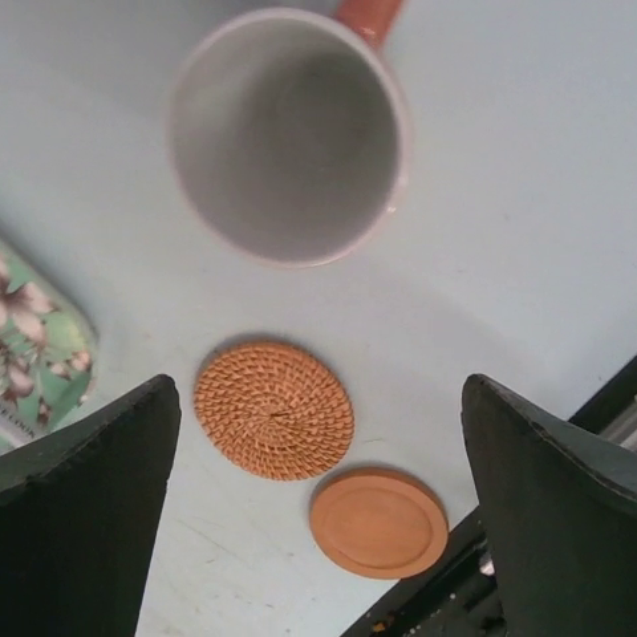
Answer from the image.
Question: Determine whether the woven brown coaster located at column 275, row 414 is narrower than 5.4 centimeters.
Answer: no

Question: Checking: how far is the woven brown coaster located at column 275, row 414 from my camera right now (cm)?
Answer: The depth is 34.8 centimeters.

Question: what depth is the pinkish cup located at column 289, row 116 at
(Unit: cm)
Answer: It's about 27.5 centimeters away.

